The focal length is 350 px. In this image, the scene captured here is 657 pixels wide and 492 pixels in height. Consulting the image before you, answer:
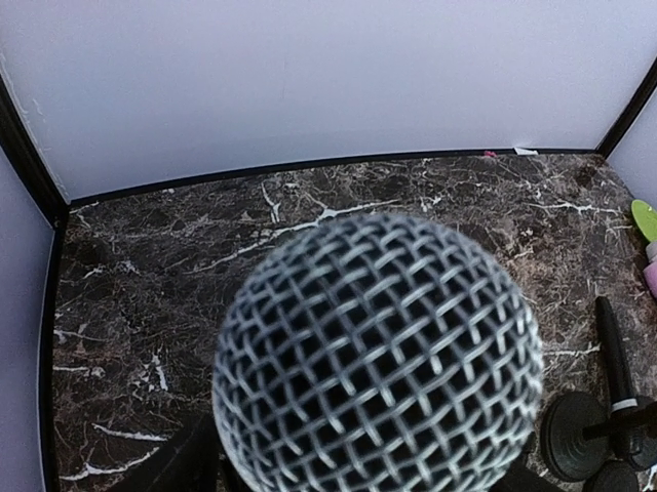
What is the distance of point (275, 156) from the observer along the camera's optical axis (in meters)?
0.496

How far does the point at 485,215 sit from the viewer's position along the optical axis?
479 millimetres

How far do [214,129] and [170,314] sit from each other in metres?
0.239

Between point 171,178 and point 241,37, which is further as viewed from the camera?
point 171,178

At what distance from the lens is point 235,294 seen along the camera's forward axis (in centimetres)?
37.0

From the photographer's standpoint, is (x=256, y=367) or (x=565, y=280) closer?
(x=256, y=367)

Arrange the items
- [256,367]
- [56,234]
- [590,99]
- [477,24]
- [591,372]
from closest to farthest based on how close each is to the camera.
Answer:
[256,367], [591,372], [477,24], [56,234], [590,99]

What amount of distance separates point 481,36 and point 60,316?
65.2 centimetres

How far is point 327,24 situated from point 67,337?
1.509 ft

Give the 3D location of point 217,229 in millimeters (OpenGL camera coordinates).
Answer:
(-125, 23, -415)

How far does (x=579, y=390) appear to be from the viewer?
334mm

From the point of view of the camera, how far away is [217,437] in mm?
81

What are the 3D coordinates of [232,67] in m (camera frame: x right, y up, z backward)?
(-0.101, 0.209, -0.363)

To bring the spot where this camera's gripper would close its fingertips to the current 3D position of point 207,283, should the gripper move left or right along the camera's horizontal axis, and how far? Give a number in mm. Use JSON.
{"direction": "left", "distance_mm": 126}

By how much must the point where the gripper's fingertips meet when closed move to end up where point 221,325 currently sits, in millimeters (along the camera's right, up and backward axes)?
(-104, -26, -255)

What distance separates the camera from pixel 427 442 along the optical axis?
52 mm

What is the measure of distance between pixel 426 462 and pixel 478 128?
2.025 feet

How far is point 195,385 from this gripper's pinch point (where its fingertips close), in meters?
0.261

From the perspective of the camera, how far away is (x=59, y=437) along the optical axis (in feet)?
0.823

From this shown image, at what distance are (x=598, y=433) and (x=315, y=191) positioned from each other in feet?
1.518

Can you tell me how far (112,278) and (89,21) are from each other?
29.0 centimetres

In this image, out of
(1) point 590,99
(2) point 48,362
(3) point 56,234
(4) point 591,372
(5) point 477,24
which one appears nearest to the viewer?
(2) point 48,362

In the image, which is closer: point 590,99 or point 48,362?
point 48,362

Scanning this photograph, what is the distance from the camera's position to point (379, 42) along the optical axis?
1.256 feet

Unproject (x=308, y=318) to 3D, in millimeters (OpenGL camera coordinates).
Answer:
(-2, -13, -63)

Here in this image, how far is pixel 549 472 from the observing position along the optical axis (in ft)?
0.905

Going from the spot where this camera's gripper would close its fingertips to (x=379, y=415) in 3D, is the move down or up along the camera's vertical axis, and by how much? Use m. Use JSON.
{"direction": "up", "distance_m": 0.026}
